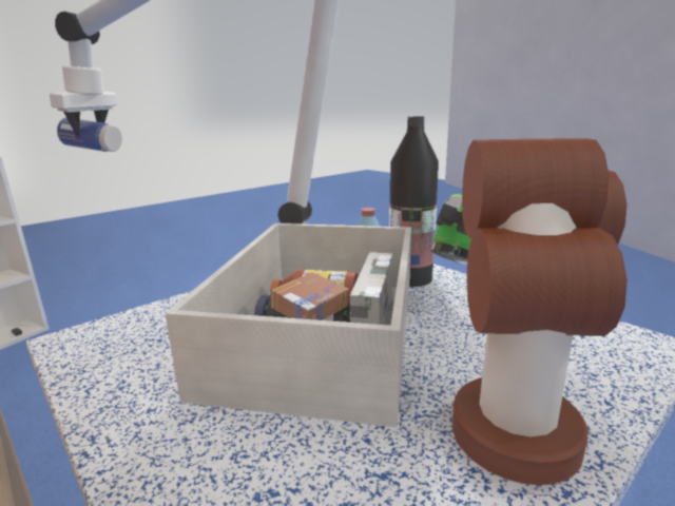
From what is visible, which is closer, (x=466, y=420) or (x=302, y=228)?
(x=466, y=420)

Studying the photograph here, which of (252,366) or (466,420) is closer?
(466,420)

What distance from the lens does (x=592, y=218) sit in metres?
0.38

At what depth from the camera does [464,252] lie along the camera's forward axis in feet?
2.24

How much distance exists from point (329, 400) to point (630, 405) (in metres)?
0.35

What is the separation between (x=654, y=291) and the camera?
7.829 ft

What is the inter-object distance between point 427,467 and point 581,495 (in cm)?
13.5

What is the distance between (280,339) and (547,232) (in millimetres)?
283

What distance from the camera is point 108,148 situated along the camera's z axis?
35.82 inches

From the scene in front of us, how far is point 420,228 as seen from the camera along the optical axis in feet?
2.58

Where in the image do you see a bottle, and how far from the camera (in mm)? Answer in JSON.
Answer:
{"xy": [416, 197], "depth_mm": 766}

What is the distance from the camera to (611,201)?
17.11 inches

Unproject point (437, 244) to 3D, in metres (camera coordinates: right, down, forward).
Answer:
(0.164, -0.015, 0.707)

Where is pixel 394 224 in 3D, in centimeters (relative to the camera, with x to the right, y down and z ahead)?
(10.7, -5.4, 80.2)

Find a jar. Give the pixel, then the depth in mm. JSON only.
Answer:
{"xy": [91, 135], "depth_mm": 897}

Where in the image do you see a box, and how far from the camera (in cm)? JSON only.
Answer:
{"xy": [372, 290], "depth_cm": 60.2}

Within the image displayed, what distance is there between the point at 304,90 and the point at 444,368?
521mm

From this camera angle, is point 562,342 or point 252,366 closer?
point 562,342

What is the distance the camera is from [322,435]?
46.2 cm

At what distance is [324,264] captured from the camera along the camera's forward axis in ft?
2.72
